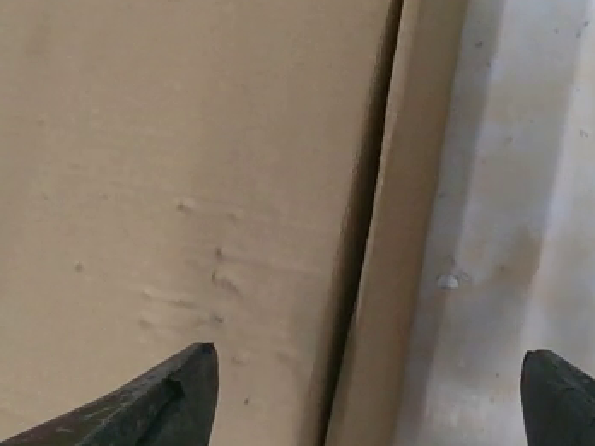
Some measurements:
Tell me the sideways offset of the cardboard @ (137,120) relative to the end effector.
7.0 cm to the left
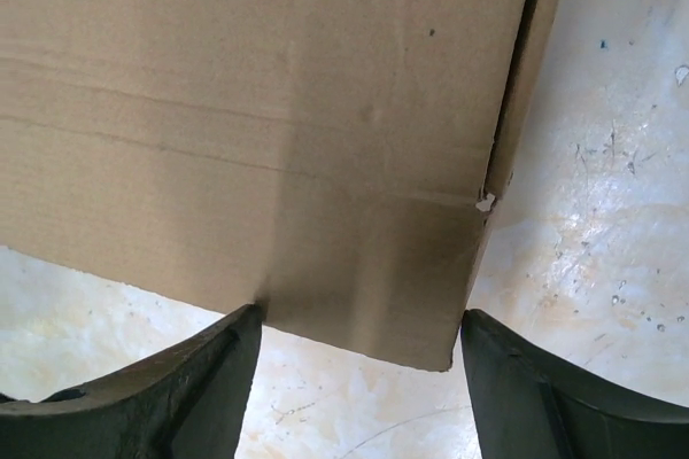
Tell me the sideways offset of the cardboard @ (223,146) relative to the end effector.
3.7 cm to the left
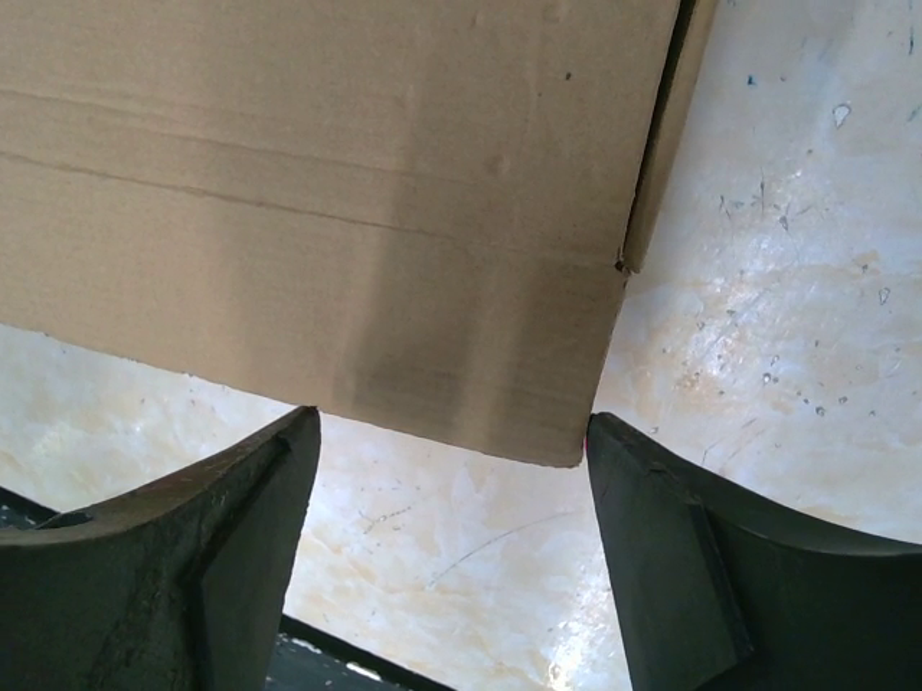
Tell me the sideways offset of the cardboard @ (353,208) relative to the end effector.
2.2 cm to the left
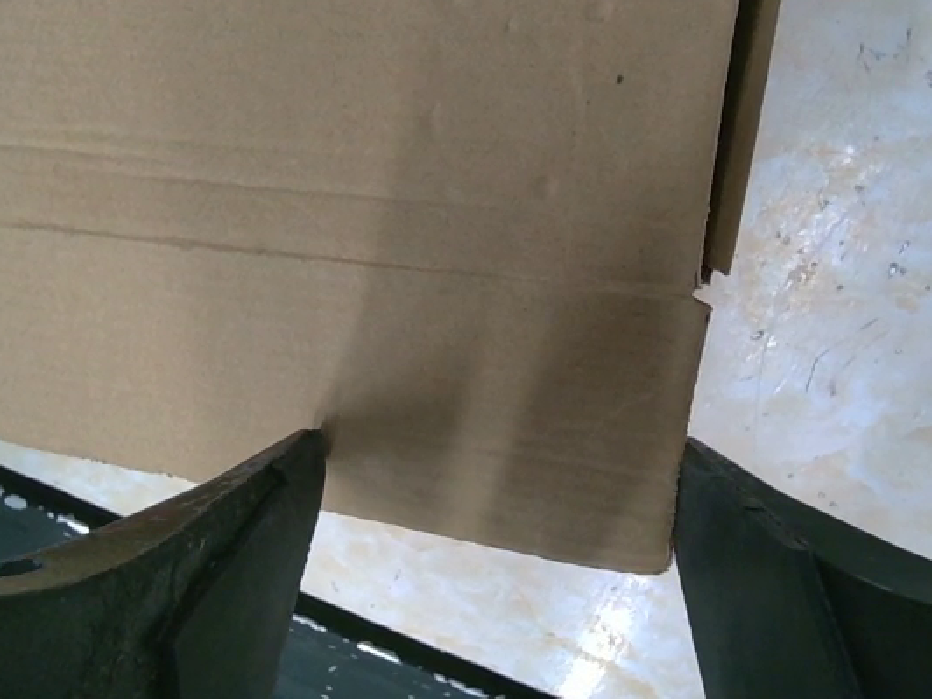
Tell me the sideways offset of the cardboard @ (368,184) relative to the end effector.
2.2 cm to the left
